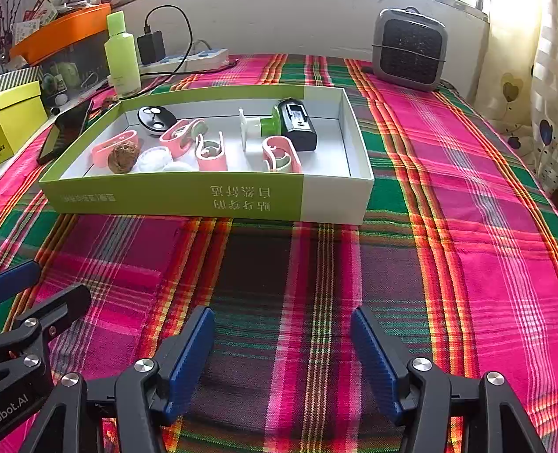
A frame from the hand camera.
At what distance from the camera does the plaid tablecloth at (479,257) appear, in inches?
Close to 5.6 in.
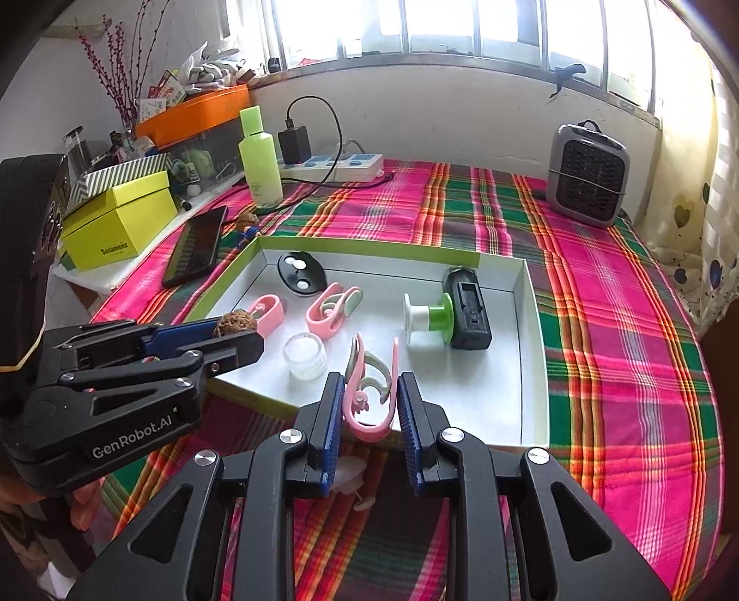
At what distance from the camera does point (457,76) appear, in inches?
Close to 15.2 in.
